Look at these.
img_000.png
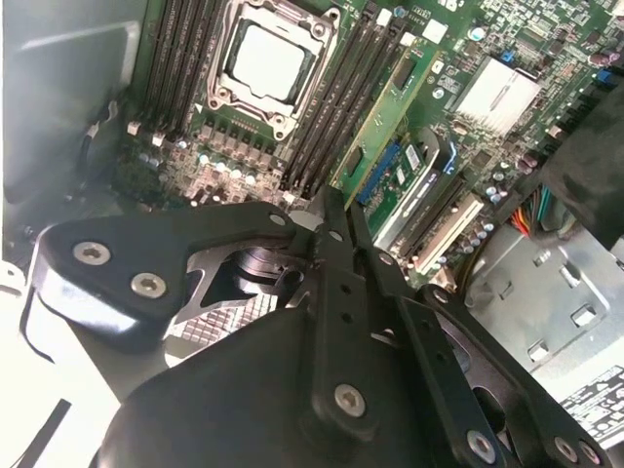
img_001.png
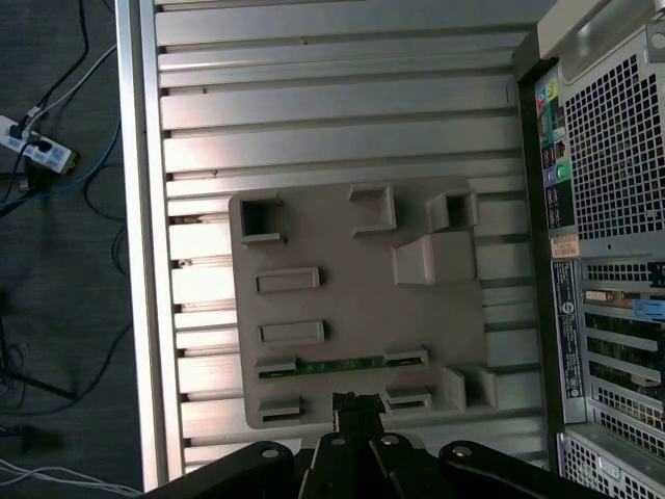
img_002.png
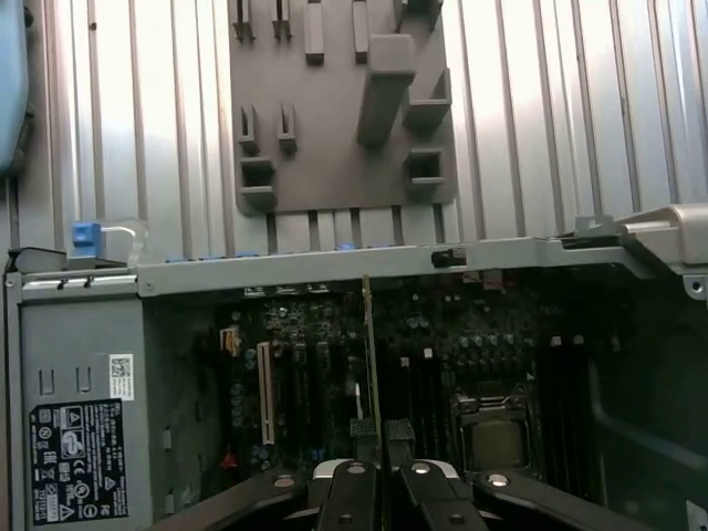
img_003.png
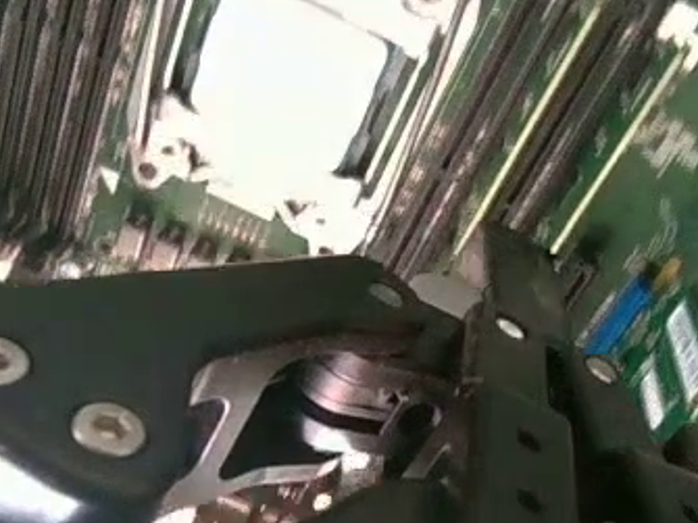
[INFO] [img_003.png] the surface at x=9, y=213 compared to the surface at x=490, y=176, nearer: surface at x=490, y=176
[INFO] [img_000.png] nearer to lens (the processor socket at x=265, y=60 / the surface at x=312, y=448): surface at x=312, y=448
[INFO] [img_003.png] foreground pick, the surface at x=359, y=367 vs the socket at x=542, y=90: surface at x=359, y=367
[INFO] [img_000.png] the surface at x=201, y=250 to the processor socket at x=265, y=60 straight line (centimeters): 22
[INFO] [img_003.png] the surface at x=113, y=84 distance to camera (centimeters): 24
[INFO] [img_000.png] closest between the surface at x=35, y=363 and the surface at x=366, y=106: surface at x=35, y=363
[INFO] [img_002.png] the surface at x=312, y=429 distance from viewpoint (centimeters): 38
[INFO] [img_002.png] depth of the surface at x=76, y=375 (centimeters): 24
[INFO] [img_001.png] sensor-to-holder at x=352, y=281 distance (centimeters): 36
